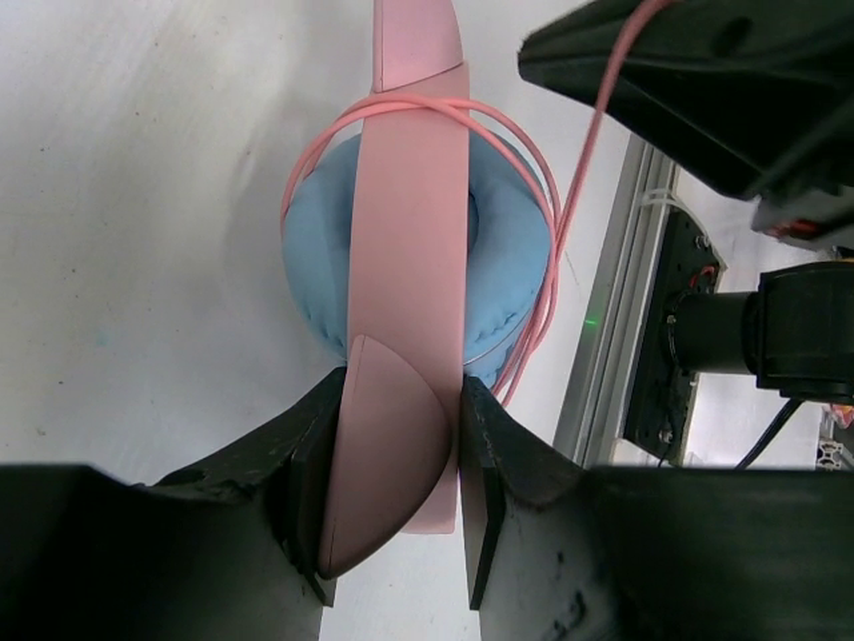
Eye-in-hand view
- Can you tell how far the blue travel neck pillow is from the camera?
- 14.1 centimeters.
